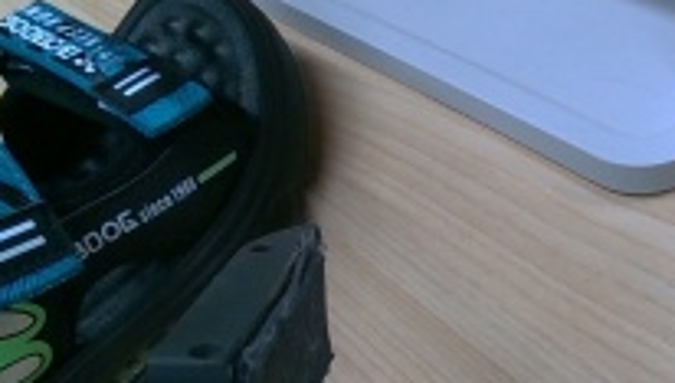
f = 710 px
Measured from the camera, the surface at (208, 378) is 3 in away.
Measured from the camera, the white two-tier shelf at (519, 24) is 8 in away.
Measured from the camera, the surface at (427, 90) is 9 in away.
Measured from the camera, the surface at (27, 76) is 8 in away.
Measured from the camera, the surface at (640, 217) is 7 in away.
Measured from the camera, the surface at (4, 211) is 6 in away.
